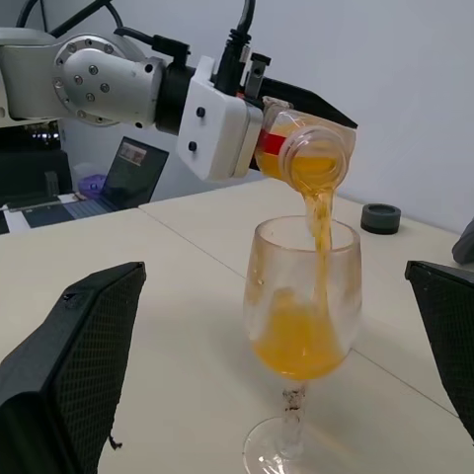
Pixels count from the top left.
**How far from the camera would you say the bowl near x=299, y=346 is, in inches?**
roughly 8.8 in

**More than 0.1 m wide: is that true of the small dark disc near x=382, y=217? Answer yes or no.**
no

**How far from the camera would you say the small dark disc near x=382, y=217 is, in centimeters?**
roughly 64.8 cm

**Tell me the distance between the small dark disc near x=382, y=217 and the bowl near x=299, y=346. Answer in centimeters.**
roughly 48.3 cm

